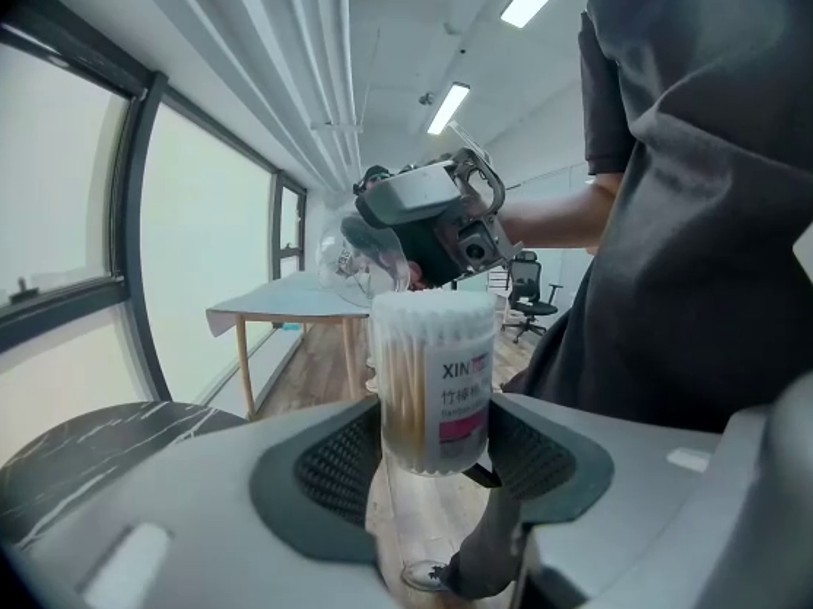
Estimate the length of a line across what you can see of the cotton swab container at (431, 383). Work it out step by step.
Physical size ≈ 4.5 cm
Opposite edges: (377, 382), (491, 382)
Size in pixels = 491 − 377 = 114 px
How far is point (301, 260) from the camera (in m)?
2.895
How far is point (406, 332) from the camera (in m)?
0.073
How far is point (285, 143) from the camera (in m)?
1.366
